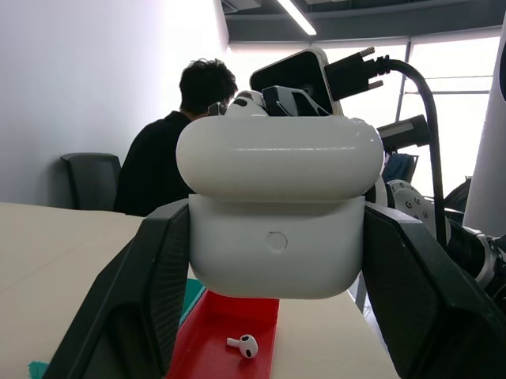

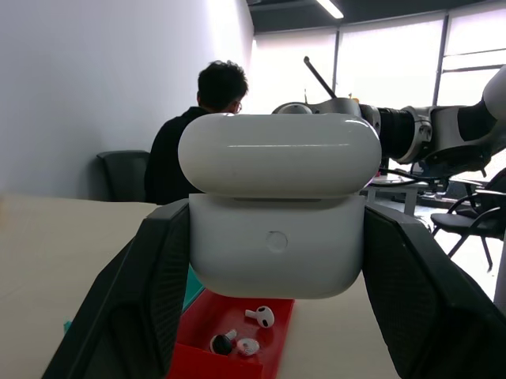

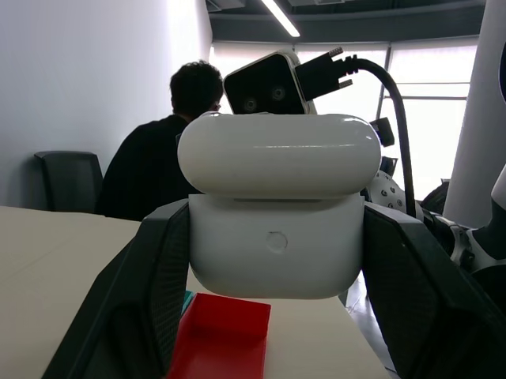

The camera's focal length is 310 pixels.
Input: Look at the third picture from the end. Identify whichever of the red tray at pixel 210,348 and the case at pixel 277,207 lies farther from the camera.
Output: red tray
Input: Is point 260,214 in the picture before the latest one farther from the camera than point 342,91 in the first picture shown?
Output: No
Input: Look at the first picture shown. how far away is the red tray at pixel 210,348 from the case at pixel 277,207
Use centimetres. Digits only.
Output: 27.4
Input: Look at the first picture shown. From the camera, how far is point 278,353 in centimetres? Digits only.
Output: 30.8
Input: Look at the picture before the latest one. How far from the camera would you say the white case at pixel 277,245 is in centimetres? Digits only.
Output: 8.6
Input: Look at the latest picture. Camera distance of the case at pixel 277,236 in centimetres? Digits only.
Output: 8.6
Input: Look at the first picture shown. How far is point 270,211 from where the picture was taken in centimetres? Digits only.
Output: 8.6
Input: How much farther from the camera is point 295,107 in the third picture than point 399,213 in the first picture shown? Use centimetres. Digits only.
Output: 10.5
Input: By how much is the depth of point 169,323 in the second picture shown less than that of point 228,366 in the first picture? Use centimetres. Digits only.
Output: 21.8
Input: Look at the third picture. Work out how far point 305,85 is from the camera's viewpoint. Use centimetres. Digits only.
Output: 19.0
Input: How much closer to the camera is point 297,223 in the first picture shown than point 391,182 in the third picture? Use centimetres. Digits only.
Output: 19.9
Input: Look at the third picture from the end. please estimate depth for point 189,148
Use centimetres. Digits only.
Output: 7.9
